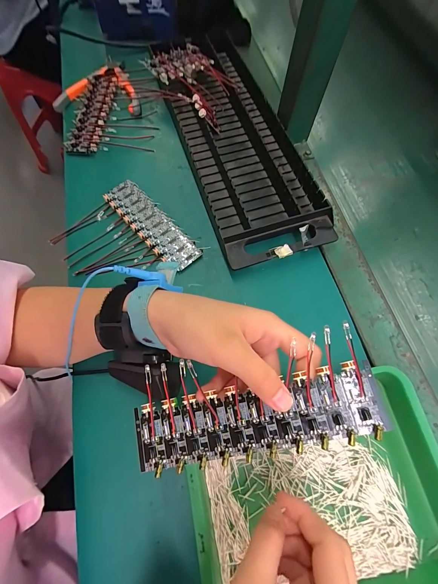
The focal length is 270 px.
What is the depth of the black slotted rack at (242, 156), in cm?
37.7
